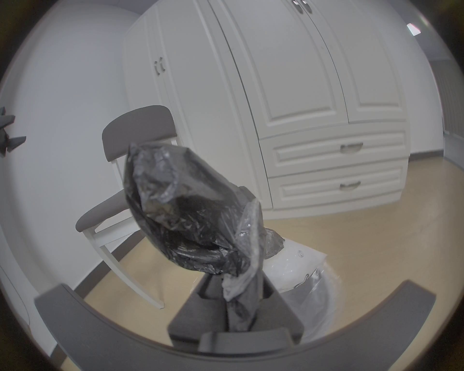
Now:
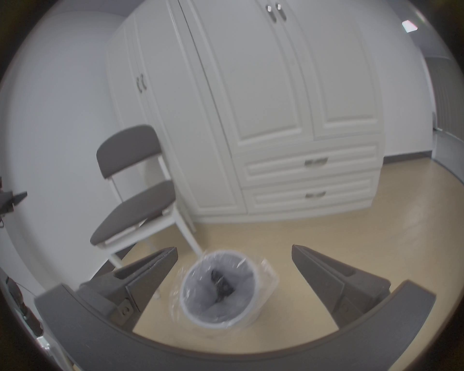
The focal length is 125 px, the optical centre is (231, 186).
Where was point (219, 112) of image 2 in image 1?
[246, 90]
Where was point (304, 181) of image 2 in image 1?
[339, 169]
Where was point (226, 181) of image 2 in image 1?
[250, 170]
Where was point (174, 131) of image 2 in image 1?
[192, 113]
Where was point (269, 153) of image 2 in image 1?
[302, 135]
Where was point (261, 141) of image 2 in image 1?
[293, 122]
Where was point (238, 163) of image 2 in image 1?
[267, 148]
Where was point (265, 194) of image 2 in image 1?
[295, 185]
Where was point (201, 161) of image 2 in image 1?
[222, 146]
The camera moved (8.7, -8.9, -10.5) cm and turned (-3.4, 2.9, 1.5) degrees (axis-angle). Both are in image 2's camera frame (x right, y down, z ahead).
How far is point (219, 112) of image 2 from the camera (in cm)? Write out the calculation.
Same point in image 1: (246, 90)
Lens distortion: too large to triangulate
Depth by eye: about 53.0 cm
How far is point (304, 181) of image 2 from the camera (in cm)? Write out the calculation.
Same point in image 1: (339, 169)
Lens distortion: too large to triangulate
Depth by eye: about 57.5 cm
